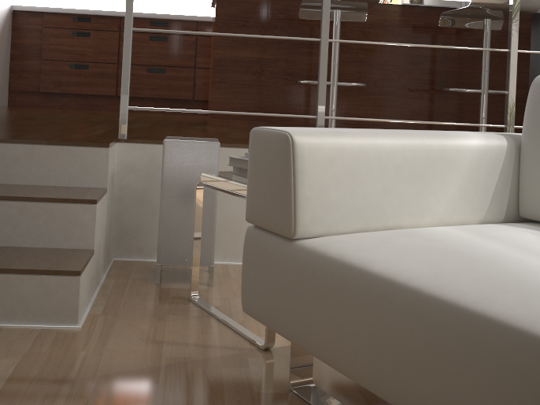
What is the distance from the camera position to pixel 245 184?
188 centimetres

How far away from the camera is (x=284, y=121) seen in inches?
154

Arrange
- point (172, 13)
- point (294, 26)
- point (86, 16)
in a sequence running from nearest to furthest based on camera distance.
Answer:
point (294, 26), point (86, 16), point (172, 13)

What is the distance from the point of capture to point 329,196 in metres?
1.35

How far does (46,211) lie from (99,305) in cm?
32

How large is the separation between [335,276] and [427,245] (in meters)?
0.18

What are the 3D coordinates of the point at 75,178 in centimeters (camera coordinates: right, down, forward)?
(-66, -8, 233)

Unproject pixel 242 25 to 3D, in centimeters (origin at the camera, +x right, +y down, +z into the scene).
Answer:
(-16, -99, 380)

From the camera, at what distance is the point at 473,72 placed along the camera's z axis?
398 cm

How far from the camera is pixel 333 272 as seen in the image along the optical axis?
1.21m

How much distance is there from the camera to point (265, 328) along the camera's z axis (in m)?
1.81

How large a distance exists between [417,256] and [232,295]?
3.86 feet

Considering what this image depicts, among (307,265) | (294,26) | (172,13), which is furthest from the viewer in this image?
(172,13)

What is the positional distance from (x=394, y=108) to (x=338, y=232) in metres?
2.72

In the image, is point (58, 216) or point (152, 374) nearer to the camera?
point (152, 374)

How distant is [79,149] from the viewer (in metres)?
2.32

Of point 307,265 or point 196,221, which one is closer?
point 307,265

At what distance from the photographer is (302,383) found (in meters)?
1.62

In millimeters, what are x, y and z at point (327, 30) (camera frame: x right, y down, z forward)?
(226, -659, 2604)

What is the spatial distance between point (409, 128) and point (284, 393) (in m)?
2.66

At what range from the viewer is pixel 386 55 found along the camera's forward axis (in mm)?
3911

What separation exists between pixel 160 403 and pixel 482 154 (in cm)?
88

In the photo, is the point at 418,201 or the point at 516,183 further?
the point at 516,183
